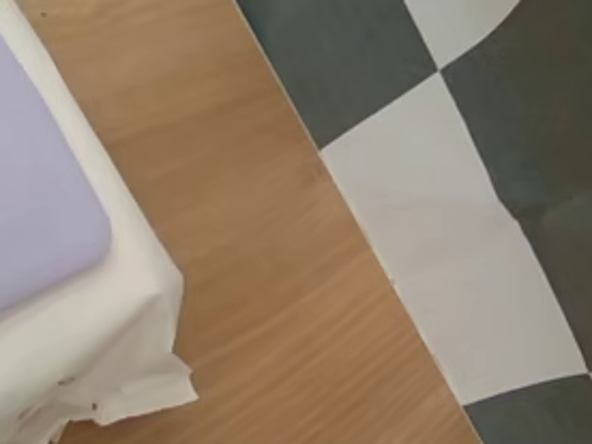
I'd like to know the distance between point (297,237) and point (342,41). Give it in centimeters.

approx 10.0 centimeters

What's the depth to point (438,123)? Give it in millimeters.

Approximately 396 millimeters.

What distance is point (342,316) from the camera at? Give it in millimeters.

Around 422 millimeters.

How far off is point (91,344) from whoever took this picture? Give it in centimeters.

Roughly 26.7 centimeters from the viewpoint.

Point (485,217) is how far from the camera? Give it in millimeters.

393 millimeters or so.

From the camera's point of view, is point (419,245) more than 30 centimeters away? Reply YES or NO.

YES

